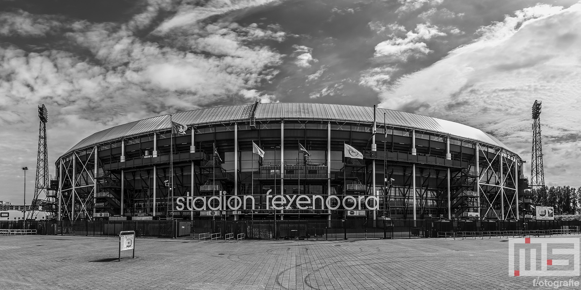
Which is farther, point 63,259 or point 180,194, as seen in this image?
point 180,194

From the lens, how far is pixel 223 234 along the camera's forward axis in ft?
122

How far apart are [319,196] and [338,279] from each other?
39.9m

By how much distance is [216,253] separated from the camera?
2380cm

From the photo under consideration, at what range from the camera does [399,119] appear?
6694cm

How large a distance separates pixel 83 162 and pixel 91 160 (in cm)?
244

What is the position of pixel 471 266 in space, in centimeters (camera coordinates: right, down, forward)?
(778, 524, 1753)

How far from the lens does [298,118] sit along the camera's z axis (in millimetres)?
61000

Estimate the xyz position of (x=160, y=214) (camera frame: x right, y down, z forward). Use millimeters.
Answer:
(-21366, 11537, 67125)

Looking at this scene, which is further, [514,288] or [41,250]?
[41,250]

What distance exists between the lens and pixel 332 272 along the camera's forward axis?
16109 millimetres

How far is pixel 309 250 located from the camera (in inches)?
1010

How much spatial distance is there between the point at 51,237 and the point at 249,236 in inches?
903

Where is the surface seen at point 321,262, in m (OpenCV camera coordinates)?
(1.48, 5.60, 19.33)

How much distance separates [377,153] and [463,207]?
793 inches

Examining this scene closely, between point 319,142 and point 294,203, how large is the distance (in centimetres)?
1145

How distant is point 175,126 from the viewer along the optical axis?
191 feet

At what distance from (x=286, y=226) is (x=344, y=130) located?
28.5 metres

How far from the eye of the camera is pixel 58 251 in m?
26.0

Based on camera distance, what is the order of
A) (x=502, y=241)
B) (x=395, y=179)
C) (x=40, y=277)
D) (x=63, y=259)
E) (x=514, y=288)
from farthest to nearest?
1. (x=395, y=179)
2. (x=502, y=241)
3. (x=63, y=259)
4. (x=40, y=277)
5. (x=514, y=288)

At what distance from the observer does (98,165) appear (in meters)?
75.4

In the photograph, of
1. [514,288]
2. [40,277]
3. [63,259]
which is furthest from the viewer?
[63,259]

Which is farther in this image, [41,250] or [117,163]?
[117,163]
